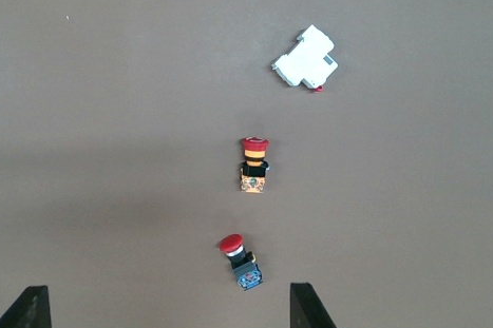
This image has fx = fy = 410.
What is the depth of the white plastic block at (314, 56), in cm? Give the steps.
Real size ≈ 8.2 cm
Edges: (288, 84), (331, 40)
Size in pixels = √((331 - 288)² + (84 - 40)²) = 62 px
Depth = focal length · real size / size in pixels = 410 · 8.2 / 62 = 54.2 cm
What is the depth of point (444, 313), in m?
0.641
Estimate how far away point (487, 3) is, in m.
0.577
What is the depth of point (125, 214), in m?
0.631
